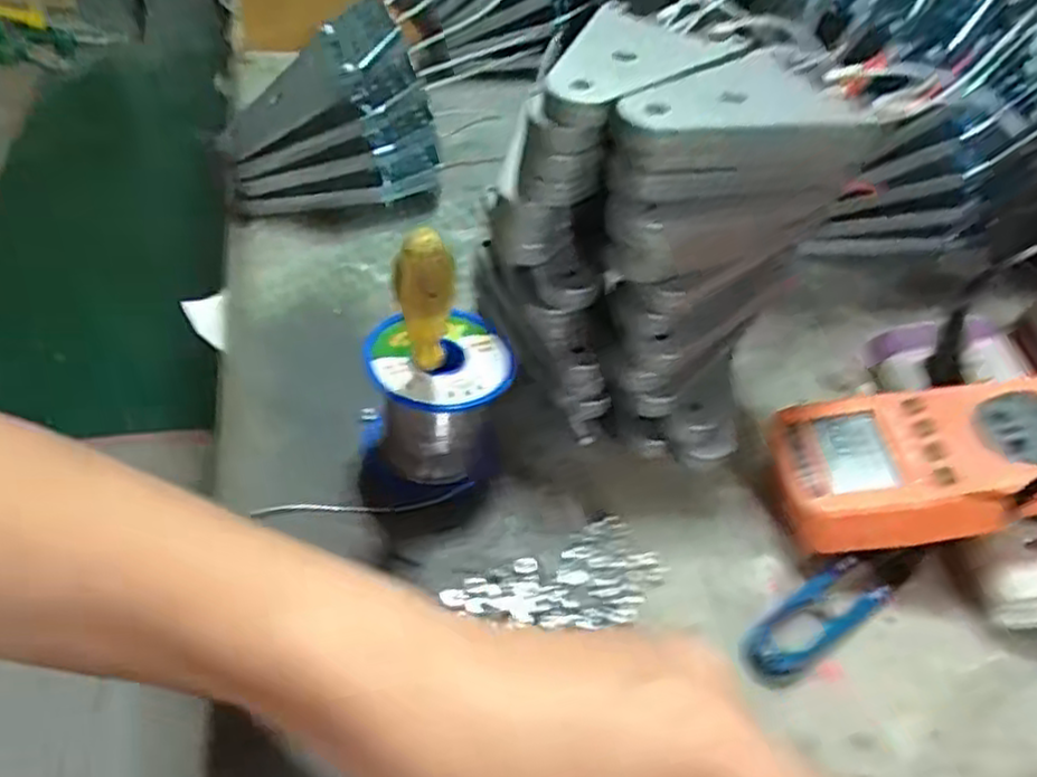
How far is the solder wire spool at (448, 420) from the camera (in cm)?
37.4
